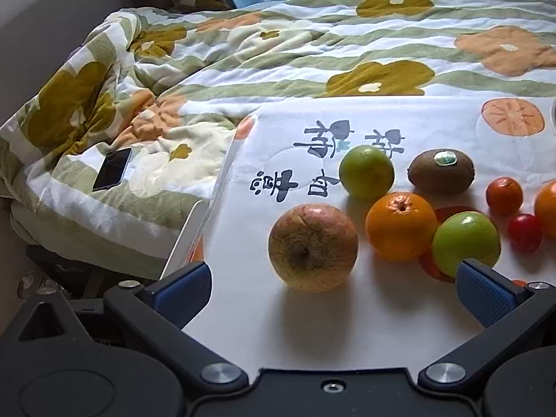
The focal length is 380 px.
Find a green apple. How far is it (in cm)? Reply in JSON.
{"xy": [466, 234], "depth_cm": 28.0}
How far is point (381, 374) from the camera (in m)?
0.06
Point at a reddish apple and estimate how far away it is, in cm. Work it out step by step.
Position in the image: (313, 241)
Endpoints: (268, 247), (357, 247)
Size in pixels = 357 - 268 = 89 px
Physical size: about 6.9 cm
Depth = focal length * physical size / size in pixels = 380 * 6.9 / 89 = 29.5 cm
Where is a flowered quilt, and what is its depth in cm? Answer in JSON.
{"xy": [159, 84], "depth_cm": 103.9}
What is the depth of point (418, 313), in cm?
28.6
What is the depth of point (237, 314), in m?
0.31
